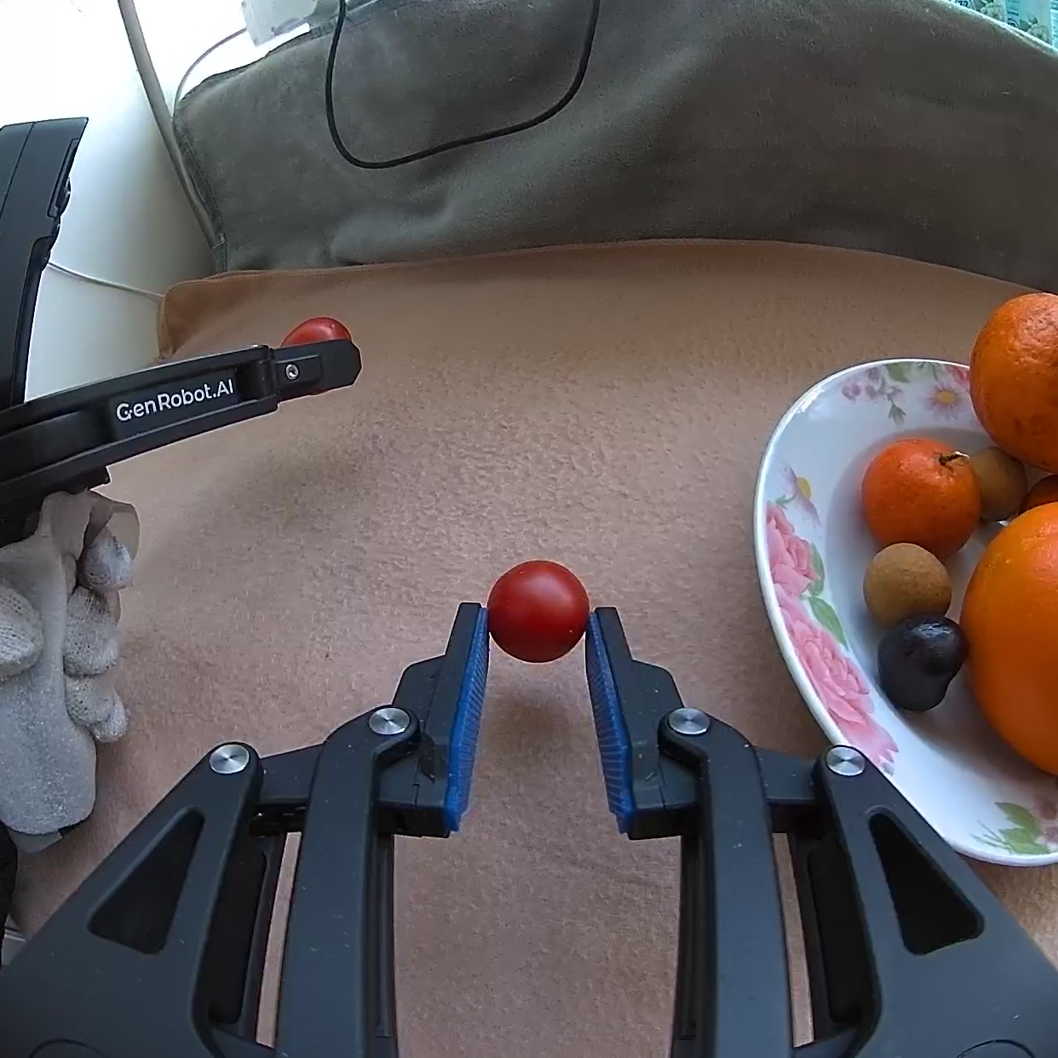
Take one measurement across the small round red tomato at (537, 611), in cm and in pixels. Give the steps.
Actual span ~ 2.4 cm
Opposite edges: (522, 660), (553, 562)
Apparent span = sqrt((553 - 522)**2 + (660 - 562)**2) = 103 px
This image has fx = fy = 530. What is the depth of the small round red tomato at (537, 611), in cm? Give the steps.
Distance = focal length * actual span / apparent span = 530 * 2.4 / 103 = 12.3 cm
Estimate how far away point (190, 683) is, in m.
0.154
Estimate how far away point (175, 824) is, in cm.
4.8
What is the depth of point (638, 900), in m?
0.094
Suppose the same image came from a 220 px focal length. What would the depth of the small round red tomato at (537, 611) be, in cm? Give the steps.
Distance = focal length * actual span / apparent span = 220 * 2.4 / 103 = 5.1 cm
